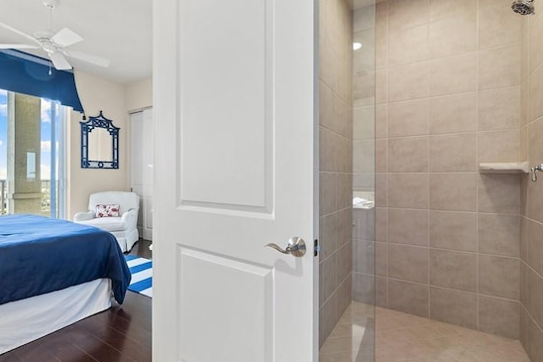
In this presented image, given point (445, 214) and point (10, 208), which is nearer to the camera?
point (445, 214)

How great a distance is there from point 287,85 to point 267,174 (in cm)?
31

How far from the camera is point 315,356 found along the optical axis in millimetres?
959

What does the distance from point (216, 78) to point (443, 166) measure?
73.8 inches

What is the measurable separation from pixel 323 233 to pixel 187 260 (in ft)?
2.05

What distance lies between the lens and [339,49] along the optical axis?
46.7 inches

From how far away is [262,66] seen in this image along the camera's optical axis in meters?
1.07

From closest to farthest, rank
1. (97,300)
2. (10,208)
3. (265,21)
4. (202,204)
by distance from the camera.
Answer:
1. (265,21)
2. (202,204)
3. (97,300)
4. (10,208)

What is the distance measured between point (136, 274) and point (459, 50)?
3.63 m

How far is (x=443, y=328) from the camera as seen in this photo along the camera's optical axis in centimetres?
215

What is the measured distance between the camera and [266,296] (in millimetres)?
1052

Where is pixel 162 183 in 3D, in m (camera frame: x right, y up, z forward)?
(-0.54, -0.02, 1.44)

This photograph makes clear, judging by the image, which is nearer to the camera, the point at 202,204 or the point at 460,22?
the point at 202,204

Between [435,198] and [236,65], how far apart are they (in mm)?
1900

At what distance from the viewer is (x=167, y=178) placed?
1.41m

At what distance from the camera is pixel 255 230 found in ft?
3.54

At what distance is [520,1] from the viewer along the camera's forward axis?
1.60m

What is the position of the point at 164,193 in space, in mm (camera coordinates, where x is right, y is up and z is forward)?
(-520, -64, 1424)

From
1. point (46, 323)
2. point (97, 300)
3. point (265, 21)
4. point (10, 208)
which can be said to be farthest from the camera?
point (10, 208)

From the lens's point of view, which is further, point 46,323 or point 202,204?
point 46,323

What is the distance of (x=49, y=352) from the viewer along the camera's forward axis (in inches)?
70.3

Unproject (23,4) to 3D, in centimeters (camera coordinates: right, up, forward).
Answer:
(-249, 176, 294)

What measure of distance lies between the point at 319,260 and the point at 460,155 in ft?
5.74
